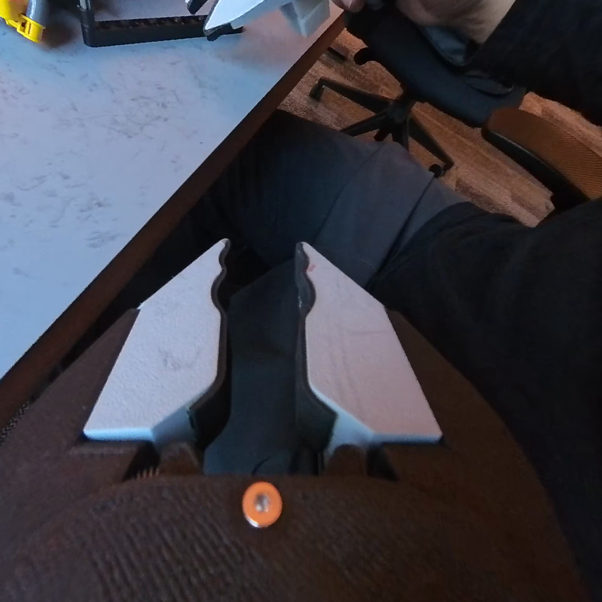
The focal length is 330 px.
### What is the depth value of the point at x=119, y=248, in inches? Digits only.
4.6

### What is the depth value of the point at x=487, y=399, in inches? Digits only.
6.7

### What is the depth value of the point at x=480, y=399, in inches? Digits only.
3.0

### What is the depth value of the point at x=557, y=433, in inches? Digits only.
6.0

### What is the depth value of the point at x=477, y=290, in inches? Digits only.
8.2

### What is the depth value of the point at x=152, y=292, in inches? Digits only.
6.6

